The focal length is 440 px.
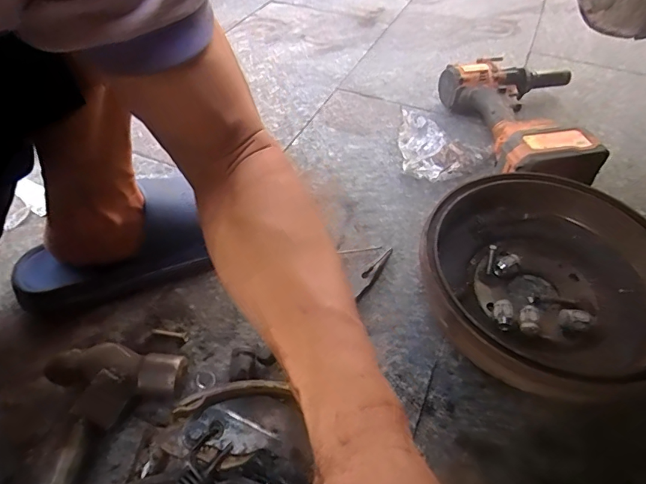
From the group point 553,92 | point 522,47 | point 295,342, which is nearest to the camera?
point 295,342

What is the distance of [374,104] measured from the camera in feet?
2.414

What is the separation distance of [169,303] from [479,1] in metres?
0.978

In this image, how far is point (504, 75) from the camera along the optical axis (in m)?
0.676

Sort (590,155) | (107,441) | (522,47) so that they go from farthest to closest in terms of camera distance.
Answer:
(522,47) > (590,155) > (107,441)

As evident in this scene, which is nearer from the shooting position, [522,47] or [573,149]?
[573,149]

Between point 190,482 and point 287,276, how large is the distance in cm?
17.6

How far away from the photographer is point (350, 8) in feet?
3.282

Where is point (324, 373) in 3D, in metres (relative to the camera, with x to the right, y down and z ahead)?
(0.001, 0.061, 0.202)

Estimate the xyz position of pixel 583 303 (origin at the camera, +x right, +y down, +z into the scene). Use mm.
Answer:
(279, 65, 454)

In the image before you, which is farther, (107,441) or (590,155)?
(590,155)

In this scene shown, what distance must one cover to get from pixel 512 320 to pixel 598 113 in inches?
18.97

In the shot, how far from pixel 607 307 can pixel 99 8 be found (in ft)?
1.696

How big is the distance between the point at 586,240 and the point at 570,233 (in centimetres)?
2.0

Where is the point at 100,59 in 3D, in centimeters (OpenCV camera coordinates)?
(-11.6, -9.5, 23.4)

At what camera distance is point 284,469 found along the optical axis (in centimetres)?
38.0

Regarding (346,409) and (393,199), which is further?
(393,199)

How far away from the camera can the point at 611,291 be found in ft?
1.565

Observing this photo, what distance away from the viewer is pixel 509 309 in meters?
0.441

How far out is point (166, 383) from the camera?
1.312 feet

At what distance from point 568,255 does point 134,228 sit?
0.503 meters

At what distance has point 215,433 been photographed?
0.335 metres

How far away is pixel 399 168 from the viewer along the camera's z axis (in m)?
0.628
